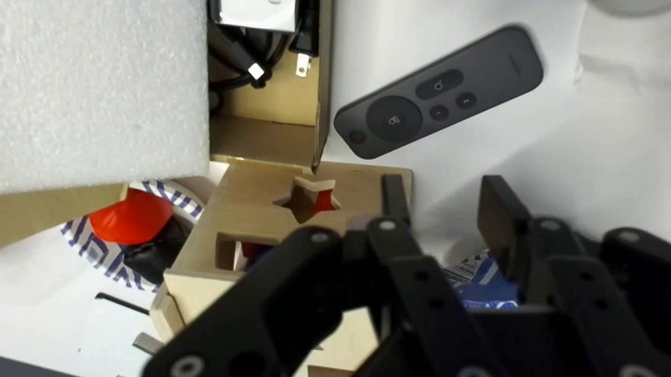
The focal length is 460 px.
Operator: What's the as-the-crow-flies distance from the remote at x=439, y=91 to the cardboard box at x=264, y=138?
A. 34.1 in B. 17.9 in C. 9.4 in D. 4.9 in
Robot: D.
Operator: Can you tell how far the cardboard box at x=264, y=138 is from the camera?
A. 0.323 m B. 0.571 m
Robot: A.
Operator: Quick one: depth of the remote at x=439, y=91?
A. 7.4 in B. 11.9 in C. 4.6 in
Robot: B.
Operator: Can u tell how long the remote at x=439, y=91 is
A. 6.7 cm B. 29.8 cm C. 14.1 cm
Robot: C.
